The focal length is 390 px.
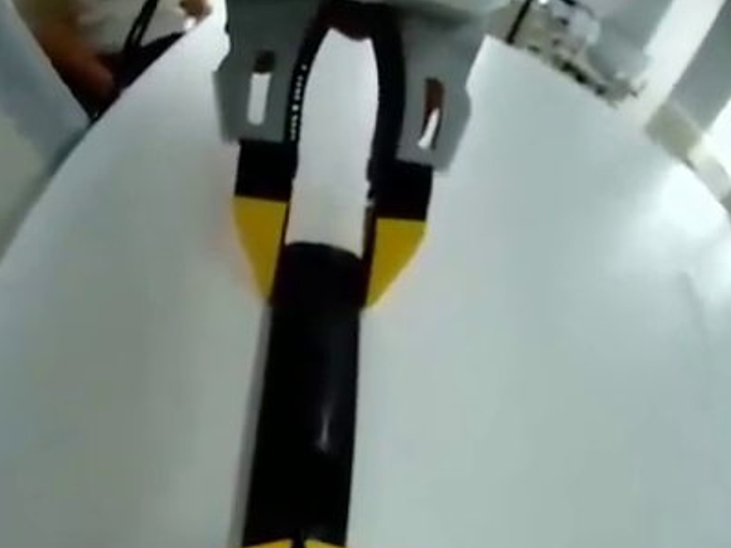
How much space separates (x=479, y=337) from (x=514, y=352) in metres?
0.024

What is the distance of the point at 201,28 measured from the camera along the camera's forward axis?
34.2cm

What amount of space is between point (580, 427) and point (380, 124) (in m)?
0.188

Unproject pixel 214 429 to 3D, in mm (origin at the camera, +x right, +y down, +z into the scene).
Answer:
(-59, 61, 137)

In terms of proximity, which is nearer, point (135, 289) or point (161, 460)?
point (161, 460)

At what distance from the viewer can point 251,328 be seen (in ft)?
0.544

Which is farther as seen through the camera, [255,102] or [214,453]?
[255,102]

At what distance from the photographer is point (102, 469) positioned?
0.370 ft

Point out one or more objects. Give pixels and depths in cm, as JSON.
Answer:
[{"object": "remote", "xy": [308, 414], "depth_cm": 13.7}]

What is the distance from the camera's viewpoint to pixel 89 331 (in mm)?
142

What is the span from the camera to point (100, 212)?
179mm

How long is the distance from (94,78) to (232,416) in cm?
91.8

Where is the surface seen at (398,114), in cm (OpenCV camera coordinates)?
(1.4, -6.0, 13.7)

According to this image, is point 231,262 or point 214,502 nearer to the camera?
point 214,502

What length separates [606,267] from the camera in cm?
27.9

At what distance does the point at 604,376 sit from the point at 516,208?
0.131 metres

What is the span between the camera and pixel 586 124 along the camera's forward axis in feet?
1.535

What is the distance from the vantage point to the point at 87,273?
15.7 centimetres
